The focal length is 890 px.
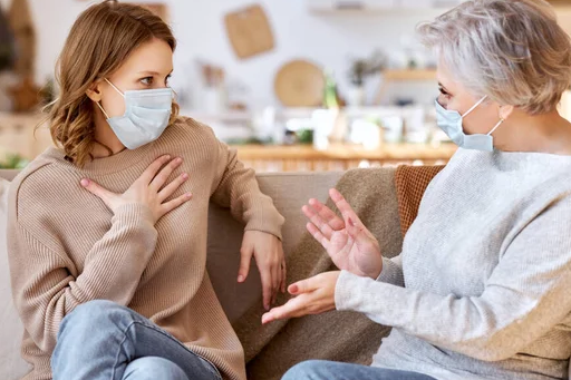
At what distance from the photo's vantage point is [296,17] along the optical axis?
22.5ft

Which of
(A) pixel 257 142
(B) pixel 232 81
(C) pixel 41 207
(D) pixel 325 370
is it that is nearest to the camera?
(D) pixel 325 370

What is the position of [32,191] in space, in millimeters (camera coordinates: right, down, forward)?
(-487, 2, 1718)

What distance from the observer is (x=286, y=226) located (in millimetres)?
2027

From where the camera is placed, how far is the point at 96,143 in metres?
1.83

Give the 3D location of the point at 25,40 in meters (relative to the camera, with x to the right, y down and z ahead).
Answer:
(-1.96, -1.12, 6.69)

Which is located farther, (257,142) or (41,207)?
(257,142)

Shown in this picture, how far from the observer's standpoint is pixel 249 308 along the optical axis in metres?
2.00

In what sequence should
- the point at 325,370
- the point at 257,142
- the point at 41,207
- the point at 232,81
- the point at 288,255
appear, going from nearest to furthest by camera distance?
1. the point at 325,370
2. the point at 41,207
3. the point at 288,255
4. the point at 257,142
5. the point at 232,81

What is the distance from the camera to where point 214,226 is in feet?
6.64

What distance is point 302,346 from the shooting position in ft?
6.35

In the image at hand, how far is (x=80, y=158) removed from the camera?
5.81ft

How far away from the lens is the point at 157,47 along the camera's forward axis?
175 cm

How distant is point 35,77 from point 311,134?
9.68 ft

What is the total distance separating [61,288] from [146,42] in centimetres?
50

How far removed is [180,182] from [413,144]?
2.15 metres

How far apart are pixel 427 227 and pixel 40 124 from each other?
79cm

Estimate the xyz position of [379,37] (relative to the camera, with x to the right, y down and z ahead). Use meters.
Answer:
(0.74, -1.19, 6.88)

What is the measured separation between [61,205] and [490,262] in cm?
83

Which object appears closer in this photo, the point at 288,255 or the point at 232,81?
the point at 288,255

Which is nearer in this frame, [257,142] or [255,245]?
[255,245]

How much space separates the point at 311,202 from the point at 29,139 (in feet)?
16.7

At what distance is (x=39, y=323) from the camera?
1.61 metres
